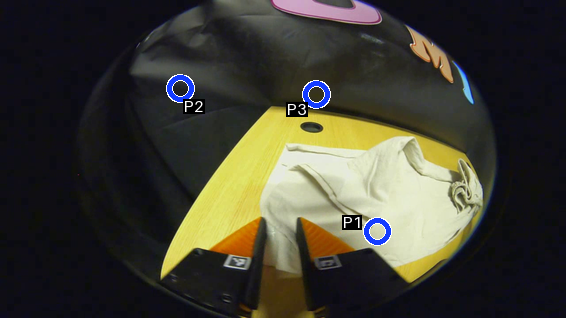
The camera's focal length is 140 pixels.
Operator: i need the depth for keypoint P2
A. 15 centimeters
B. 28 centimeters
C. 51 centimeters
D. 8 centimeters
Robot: B. 28 centimeters
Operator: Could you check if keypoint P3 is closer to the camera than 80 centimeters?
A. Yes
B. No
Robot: A. Yes
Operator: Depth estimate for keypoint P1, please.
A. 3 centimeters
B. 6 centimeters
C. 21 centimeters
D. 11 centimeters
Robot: D. 11 centimeters
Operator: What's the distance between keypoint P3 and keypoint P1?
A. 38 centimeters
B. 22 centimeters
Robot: A. 38 centimeters
